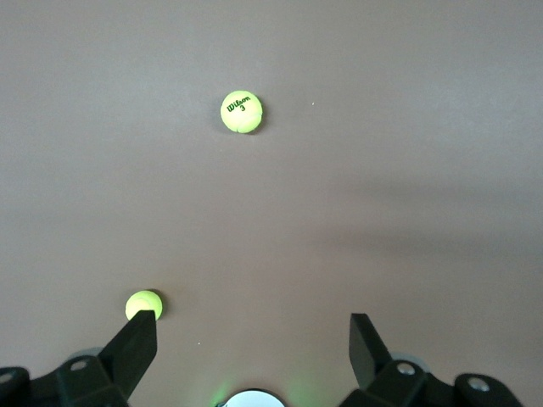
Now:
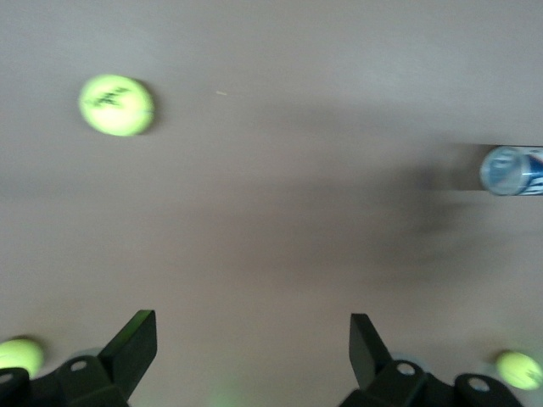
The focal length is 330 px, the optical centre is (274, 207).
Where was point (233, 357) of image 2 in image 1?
[310, 331]
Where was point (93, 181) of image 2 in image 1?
[215, 169]
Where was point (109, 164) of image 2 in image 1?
[227, 156]
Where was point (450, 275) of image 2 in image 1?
[522, 270]
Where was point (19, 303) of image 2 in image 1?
[154, 262]
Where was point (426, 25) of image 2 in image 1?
[478, 44]
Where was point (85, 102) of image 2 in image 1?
[221, 107]
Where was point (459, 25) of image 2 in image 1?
[509, 41]
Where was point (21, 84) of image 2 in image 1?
[179, 101]
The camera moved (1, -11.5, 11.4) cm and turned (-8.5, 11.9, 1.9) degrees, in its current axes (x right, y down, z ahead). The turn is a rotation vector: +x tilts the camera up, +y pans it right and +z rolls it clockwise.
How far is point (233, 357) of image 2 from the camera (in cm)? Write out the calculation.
In image 1: (310, 331)
Lens distortion: small
With the camera's turn undone = (310, 331) rotated by (8.5, -11.9, -1.9) degrees = (244, 277)
Shift in y = 277 - 357 = -80 px
Pixels from centre = 277 - 207 = 70 px
Depth = (focal length * move down - pixels from centre * move ahead) / shift = (330 * (-11.5) - 70 * 11.4) / (-80) = (-3795 - 798) / (-80) = -4593 / (-80) = 57.4 cm
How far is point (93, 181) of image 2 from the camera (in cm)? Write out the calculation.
In image 1: (215, 169)
Lens distortion: small
With the camera's turn undone = (215, 169) rotated by (8.5, -11.9, -1.9) degrees = (135, 117)
Shift in y = 117 - 181 = -64 px
Pixels from centre = 117 - 207 = -90 px
Depth = (focal length * move down - pixels from centre * move ahead) / shift = (330 * (-11.5) - (-90) * 11.4) / (-64) = (-3795 - (-1026)) / (-64) = -2769 / (-64) = 43.3 cm
